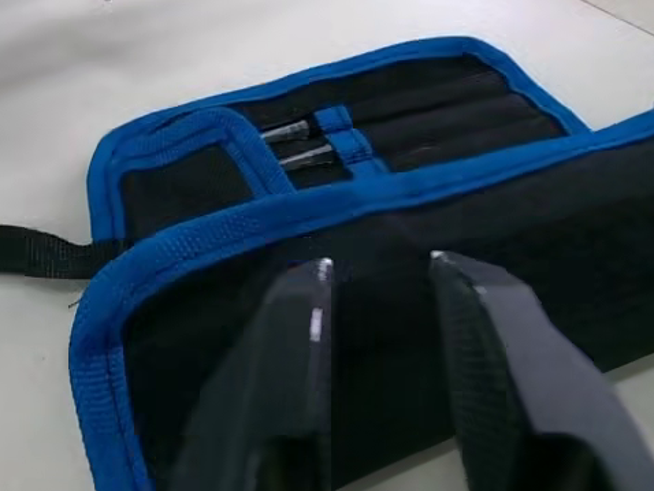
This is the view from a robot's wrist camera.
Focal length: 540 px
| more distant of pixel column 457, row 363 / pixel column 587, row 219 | pixel column 587, row 219 |
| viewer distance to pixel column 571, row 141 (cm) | 16.5 |
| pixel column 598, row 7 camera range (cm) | 26.2 |
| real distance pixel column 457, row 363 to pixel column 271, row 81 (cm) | 15.5 |
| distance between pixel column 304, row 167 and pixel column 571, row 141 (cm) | 8.8 |
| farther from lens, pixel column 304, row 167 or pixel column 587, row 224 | pixel column 304, row 167 |
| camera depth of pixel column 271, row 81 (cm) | 20.7 |
